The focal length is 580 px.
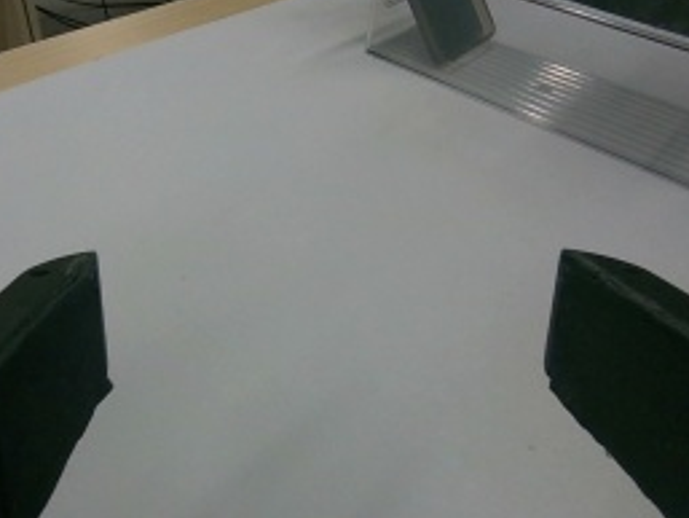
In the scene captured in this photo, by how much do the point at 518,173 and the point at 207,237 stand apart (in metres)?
0.19

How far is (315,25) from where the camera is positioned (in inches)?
18.63

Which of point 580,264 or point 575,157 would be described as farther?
point 575,157

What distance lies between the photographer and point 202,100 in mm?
367

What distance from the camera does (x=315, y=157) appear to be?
33.7 cm

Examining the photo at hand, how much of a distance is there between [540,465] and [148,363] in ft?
0.48

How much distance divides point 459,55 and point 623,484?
11.84 inches

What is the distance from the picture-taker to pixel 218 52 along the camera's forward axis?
1.377 ft

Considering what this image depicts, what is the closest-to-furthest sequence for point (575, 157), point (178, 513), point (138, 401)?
point (178, 513)
point (138, 401)
point (575, 157)

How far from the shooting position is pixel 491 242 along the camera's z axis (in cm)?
30.1

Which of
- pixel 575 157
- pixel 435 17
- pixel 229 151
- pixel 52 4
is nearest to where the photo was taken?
pixel 229 151

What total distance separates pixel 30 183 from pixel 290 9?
0.970 feet

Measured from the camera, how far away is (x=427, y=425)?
21.9cm

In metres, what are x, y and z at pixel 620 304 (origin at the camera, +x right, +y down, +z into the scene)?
(0.039, 0.006, 0.087)

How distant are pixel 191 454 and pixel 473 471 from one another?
9.7cm

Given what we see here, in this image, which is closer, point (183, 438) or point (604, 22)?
point (183, 438)

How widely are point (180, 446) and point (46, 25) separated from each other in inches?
79.07

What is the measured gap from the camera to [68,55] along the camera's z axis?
0.43 meters

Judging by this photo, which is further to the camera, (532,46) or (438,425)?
(532,46)

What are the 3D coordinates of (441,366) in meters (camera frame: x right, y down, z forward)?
(0.038, 0.043, 0.240)

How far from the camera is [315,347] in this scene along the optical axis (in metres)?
0.24

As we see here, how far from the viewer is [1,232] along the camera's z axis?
0.848 feet

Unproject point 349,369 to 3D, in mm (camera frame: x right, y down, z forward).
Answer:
(1, 43, 232)
